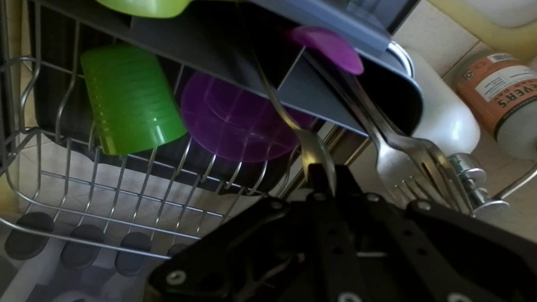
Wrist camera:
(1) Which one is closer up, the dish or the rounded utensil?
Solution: rounded utensil
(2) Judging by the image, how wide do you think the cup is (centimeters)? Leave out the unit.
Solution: 6.6
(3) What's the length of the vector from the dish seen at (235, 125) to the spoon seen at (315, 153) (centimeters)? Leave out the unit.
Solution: 19.1
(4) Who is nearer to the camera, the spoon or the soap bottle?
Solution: spoon
